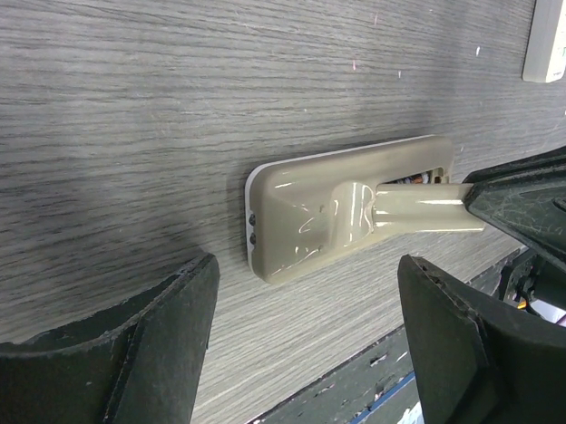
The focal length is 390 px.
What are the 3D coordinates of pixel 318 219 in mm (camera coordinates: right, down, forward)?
(15, 3, 157)

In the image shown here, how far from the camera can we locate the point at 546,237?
0.17 metres

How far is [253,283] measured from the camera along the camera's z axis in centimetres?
17.4

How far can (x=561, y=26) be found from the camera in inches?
10.14

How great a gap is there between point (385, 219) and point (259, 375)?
0.10 metres

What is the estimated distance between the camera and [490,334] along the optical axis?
0.07 m

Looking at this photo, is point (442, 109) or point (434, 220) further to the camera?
point (442, 109)

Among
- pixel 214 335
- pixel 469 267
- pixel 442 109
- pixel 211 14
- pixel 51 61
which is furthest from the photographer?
pixel 469 267

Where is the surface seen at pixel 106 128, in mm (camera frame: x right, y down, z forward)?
(-50, -24, 118)

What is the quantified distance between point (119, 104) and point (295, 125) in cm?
6.8

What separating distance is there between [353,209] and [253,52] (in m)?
0.07

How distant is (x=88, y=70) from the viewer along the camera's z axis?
0.364 feet

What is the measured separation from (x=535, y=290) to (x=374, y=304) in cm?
31.7

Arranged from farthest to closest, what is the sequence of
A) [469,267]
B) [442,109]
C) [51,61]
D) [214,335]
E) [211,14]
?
[469,267], [442,109], [214,335], [211,14], [51,61]

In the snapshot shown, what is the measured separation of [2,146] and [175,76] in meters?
0.05

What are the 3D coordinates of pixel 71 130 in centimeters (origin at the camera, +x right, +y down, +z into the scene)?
(-5.7, -2.2, 11.3)

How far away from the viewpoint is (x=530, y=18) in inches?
10.40

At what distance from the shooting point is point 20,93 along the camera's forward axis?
0.10m

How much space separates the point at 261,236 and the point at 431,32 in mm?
143

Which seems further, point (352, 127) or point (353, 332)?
point (353, 332)

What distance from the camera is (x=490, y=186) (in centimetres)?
16.2

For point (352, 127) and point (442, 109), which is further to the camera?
point (442, 109)

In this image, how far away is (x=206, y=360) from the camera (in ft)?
0.56
